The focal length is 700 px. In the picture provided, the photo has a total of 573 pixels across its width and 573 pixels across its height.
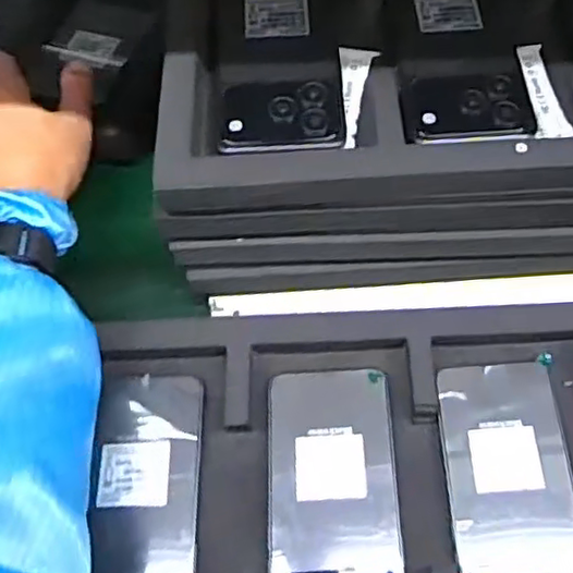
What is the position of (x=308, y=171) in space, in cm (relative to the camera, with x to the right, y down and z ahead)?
(1.3, -6.5, 38.8)

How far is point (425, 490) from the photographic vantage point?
16.49 inches

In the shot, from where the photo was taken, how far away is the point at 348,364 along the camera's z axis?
45.1 cm

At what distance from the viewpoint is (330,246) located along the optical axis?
1.402 feet

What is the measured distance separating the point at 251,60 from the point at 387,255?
0.481 ft

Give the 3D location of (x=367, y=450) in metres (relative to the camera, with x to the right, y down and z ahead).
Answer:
(0.050, 0.098, 0.429)

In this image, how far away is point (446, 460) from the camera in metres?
0.425

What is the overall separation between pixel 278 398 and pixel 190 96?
191 mm

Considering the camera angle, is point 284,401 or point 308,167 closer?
point 308,167

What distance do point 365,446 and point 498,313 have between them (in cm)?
12.2

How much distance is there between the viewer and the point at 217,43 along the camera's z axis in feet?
1.386

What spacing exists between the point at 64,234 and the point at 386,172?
0.653 ft

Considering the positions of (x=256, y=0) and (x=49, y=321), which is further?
(x=256, y=0)

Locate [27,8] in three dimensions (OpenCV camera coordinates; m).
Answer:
(-0.220, -0.238, 0.594)

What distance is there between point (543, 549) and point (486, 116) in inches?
9.83

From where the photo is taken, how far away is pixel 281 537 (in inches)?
16.30

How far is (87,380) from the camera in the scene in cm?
39.9

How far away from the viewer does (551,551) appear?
399 millimetres

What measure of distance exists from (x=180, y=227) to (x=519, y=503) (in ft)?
0.832

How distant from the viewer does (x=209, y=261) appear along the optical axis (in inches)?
16.98
